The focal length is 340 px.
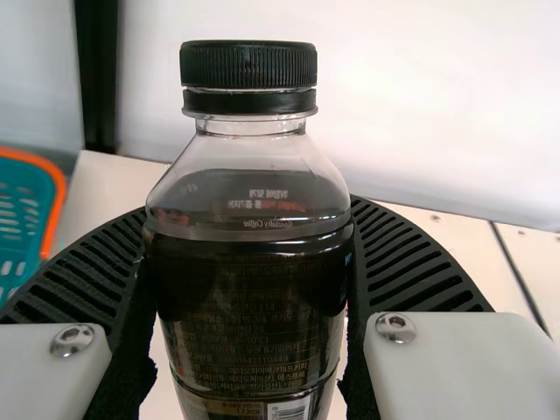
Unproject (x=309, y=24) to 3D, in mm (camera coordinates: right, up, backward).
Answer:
(33, 202, -380)

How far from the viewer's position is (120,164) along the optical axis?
1.501ft

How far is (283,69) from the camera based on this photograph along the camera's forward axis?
86 millimetres

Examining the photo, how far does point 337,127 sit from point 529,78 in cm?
25.9

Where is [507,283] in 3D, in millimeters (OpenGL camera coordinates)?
(423, -148, -628)

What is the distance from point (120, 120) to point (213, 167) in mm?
430

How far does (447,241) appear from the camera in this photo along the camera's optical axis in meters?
0.625

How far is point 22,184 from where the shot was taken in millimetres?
378

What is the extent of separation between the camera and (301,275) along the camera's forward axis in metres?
0.087

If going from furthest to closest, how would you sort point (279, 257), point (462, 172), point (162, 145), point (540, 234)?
point (540, 234), point (462, 172), point (162, 145), point (279, 257)

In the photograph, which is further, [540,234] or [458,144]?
[540,234]

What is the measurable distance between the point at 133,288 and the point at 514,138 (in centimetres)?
62.4

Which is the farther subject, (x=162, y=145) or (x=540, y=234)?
(x=540, y=234)

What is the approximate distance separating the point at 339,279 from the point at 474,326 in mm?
36

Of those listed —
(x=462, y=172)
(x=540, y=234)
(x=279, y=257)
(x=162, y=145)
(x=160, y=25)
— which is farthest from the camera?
(x=540, y=234)

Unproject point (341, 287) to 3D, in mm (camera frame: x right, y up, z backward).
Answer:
(18, -24, -99)

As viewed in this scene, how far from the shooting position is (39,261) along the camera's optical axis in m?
0.316

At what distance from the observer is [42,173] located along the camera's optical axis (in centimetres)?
36.5

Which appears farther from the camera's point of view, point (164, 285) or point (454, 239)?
point (454, 239)

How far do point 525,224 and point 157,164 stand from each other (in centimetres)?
79.9

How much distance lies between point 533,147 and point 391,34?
344 millimetres

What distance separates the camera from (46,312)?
0.078m

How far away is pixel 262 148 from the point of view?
0.306 feet
